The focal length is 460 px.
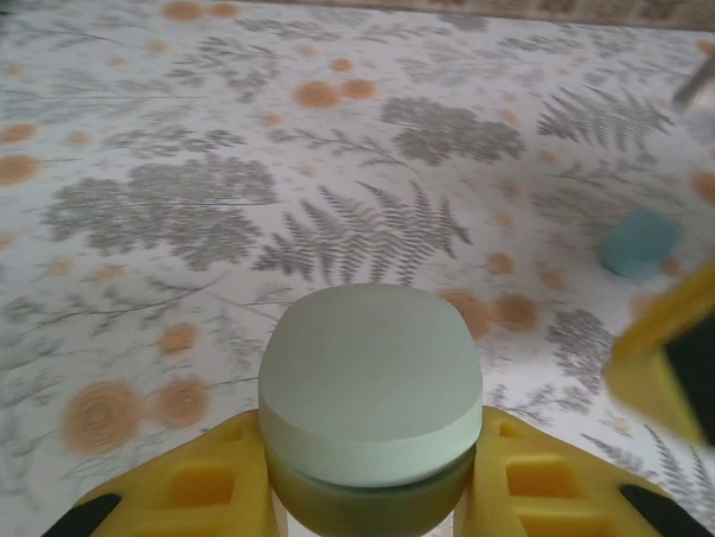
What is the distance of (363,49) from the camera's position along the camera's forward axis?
46.4 cm

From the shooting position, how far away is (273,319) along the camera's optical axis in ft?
0.944

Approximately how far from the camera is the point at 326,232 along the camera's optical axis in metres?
0.330

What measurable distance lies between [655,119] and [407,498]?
1.712ft

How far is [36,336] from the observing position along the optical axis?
0.867ft

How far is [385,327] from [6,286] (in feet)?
0.963

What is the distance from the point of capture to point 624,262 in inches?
12.89

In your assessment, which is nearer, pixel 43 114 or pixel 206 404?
pixel 206 404

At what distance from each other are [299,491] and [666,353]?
128 millimetres

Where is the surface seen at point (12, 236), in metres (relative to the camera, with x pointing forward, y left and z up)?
(0.299, 0.225, 0.021)

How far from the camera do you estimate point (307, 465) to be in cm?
6.7

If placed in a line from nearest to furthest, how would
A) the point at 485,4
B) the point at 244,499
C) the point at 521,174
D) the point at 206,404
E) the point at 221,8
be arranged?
the point at 244,499 < the point at 206,404 < the point at 521,174 < the point at 221,8 < the point at 485,4

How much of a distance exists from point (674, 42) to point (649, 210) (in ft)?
1.153

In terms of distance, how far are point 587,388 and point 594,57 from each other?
403 mm

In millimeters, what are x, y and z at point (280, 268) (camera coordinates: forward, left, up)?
(309, 51, 0)

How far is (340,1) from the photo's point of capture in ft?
1.752

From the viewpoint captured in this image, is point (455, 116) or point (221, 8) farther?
point (221, 8)

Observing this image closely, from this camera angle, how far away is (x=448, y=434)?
0.218ft

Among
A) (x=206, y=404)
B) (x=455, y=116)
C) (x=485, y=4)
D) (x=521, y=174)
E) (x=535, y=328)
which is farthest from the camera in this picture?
(x=485, y=4)

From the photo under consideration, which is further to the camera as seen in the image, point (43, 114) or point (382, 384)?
point (43, 114)

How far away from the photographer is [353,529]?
0.070m

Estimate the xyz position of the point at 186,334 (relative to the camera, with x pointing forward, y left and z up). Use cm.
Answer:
(27.6, 10.2, -4.0)

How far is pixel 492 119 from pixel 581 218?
0.126 metres
